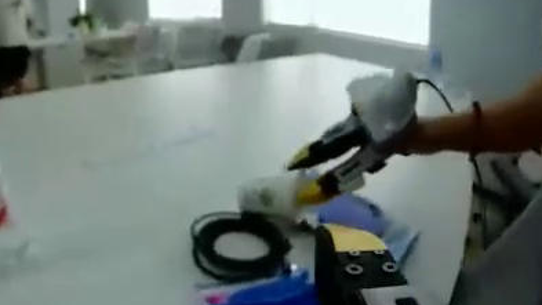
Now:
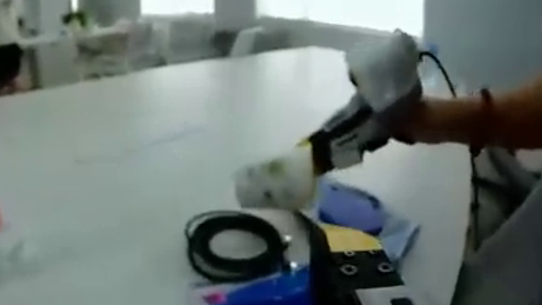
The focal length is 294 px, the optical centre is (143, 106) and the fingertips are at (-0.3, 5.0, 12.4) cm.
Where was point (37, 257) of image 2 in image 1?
[41, 257]
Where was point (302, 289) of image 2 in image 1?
[301, 291]
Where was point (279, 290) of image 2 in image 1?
[279, 292]
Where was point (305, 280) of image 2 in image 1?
[306, 283]
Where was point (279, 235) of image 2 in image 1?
[282, 237]
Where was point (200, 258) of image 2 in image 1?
[205, 259]
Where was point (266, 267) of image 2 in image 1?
[268, 269]
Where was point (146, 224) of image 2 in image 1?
[152, 226]
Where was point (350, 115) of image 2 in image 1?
[348, 131]
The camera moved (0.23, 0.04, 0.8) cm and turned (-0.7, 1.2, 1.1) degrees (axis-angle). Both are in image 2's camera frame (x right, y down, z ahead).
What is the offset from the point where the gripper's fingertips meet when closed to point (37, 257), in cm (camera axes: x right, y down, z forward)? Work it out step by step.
In image 1: (41, 257)
Lens distortion: too large to triangulate
Depth ≈ 29.2 cm
Right of the camera ≈ -12.2 cm
Down from the camera ≈ 17.5 cm
From the fingertips = (right, down, depth) - fingertips = (-12.2, 17.5, 29.2) - (-0.3, 5.0, 12.4) = (-11.9, 12.5, 16.8) cm
If I closed now, would that point be between the fingertips? no
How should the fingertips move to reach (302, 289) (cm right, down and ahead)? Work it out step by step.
In image 1: (301, 291)
Lens distortion: too large to triangulate
Depth ≈ 19.3 cm
Right of the camera ≈ 14.1 cm
Down from the camera ≈ 16.1 cm
From the fingertips = (right, down, depth) - fingertips = (14.1, 16.1, 19.3) - (-0.3, 5.0, 12.4) = (14.4, 11.1, 6.9) cm
If I closed now, would that point be between the fingertips? no
